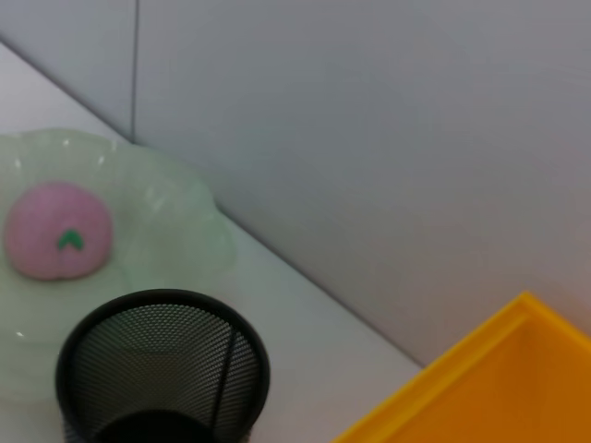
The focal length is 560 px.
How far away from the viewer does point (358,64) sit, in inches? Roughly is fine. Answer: Around 14in.
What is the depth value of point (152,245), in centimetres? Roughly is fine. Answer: Around 42cm.
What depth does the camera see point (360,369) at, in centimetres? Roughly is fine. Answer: Around 39cm.
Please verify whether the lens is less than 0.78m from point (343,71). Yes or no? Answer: Yes.
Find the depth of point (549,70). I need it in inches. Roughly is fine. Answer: Around 11in.
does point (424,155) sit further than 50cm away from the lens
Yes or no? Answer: No.
